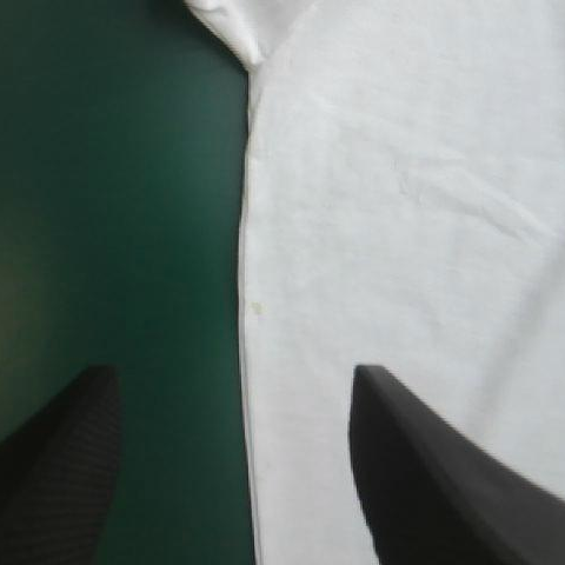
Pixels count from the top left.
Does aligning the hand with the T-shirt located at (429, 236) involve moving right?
yep
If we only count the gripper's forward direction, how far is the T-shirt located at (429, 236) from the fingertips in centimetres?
15.1
